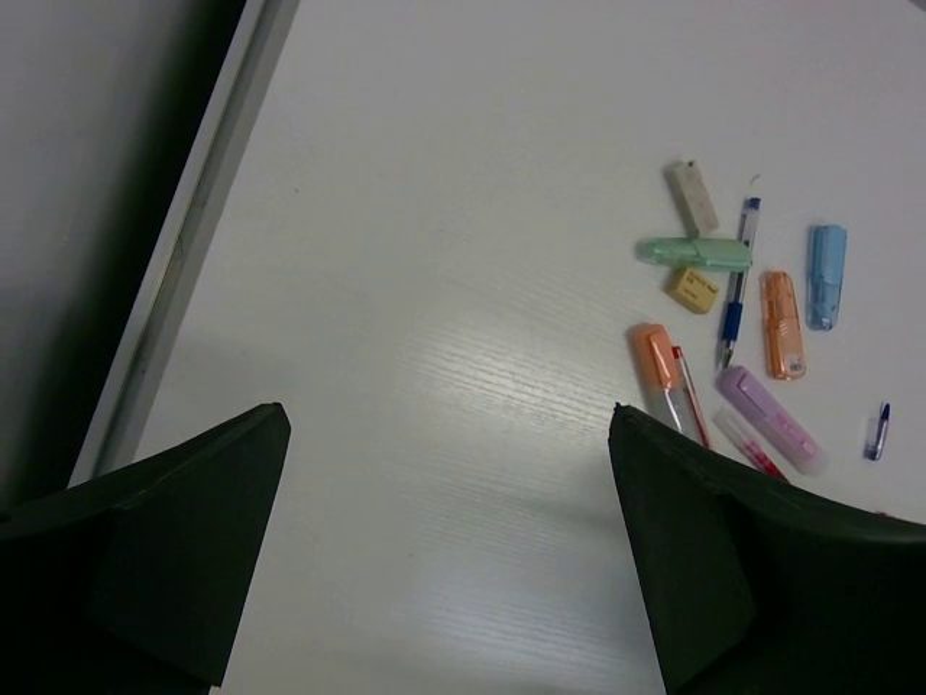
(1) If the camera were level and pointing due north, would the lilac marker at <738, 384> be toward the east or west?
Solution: East.
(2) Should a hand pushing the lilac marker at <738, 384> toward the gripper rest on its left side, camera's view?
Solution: No.
